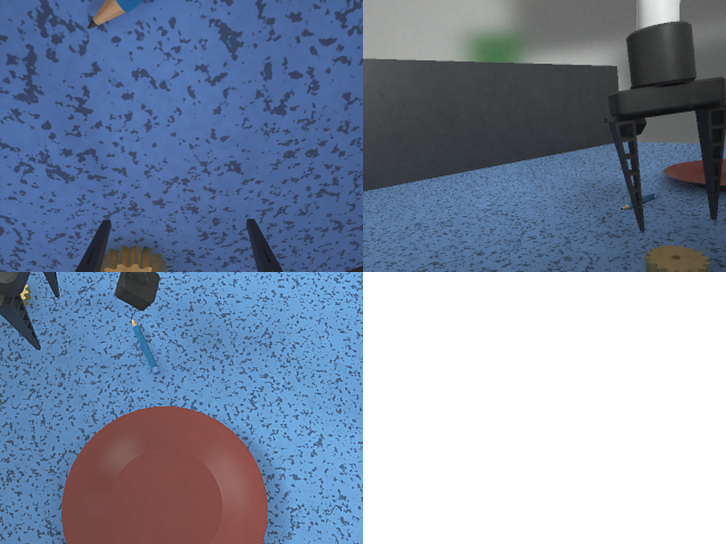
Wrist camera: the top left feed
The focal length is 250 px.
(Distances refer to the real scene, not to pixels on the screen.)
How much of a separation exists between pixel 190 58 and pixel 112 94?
40 mm

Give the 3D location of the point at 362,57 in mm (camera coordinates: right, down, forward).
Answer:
(84, -36, 116)

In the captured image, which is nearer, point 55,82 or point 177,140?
point 55,82

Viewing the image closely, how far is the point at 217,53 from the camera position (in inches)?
4.38

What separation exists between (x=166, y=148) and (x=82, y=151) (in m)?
0.045

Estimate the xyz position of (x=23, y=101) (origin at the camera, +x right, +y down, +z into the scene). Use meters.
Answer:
(-0.075, -0.016, 0.118)

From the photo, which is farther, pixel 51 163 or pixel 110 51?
pixel 51 163

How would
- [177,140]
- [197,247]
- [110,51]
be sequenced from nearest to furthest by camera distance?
[110,51], [177,140], [197,247]

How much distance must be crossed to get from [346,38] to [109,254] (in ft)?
0.613

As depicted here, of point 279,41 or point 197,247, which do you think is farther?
point 197,247

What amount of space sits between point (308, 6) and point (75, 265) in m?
0.217

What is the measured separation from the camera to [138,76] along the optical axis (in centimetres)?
11.5

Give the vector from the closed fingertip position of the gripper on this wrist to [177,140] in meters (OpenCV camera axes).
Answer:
(-0.001, -0.047, -0.011)

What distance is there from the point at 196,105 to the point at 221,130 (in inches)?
0.80

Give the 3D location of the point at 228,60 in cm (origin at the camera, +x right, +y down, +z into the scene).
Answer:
(2.1, -3.4, 11.3)

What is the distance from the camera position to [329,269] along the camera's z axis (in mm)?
210

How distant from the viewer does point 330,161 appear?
0.485 feet

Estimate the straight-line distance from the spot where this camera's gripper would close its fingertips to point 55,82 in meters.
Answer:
0.098

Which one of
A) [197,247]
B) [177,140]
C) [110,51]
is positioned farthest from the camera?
[197,247]

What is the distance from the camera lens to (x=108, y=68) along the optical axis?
112 mm

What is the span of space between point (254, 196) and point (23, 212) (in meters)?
0.145

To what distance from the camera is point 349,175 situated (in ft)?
0.507

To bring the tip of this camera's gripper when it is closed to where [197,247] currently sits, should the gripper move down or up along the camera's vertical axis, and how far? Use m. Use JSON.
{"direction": "down", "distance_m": 0.032}

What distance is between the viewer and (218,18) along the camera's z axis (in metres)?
0.104

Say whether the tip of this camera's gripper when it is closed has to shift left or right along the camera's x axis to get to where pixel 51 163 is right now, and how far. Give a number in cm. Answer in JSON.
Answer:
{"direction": "left", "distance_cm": 7.0}

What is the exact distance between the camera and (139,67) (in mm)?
113

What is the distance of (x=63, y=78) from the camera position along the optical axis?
0.113 meters
